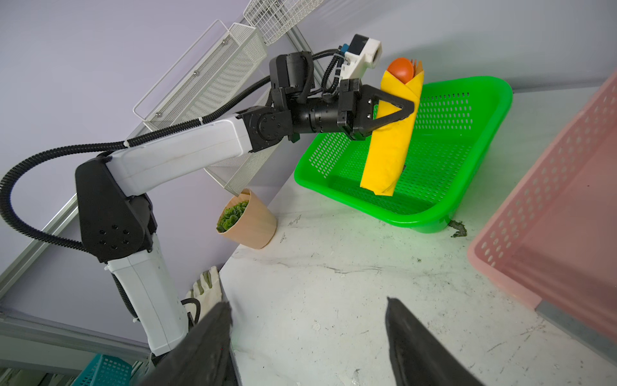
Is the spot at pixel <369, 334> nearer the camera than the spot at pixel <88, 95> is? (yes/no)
yes
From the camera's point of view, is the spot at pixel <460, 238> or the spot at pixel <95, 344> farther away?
spot at pixel <95, 344>
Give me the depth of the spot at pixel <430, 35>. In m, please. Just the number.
0.445
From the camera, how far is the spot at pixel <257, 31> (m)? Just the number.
0.504
